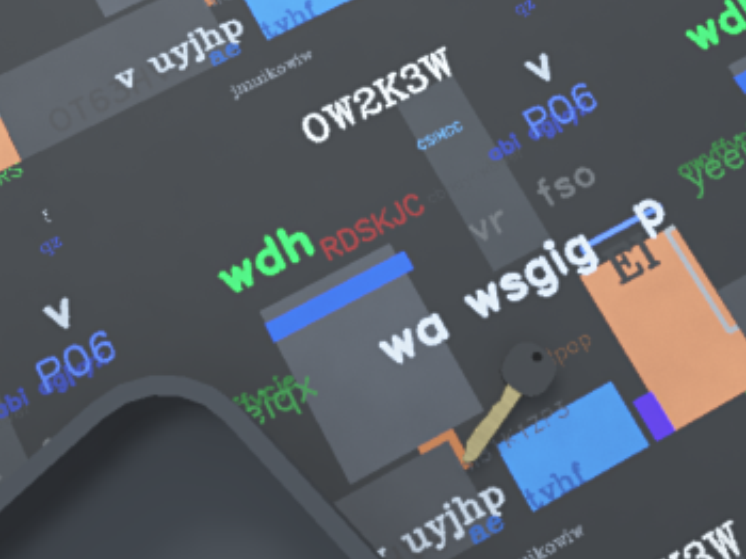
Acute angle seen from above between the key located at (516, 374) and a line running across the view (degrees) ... 54
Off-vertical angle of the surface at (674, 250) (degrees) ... 90
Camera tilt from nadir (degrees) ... 13
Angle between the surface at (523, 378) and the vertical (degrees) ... 89
